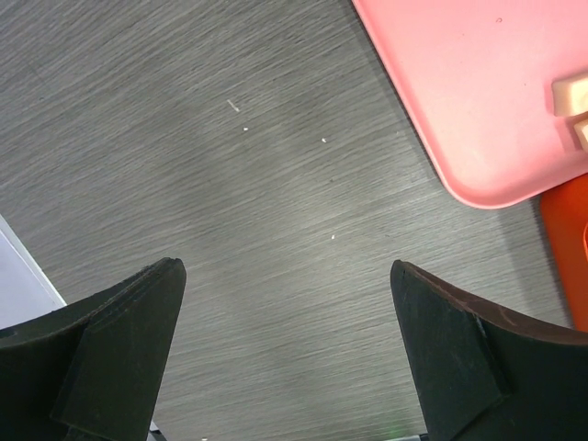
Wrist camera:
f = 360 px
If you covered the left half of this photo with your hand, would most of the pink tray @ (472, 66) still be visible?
yes
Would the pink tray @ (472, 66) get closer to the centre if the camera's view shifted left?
no
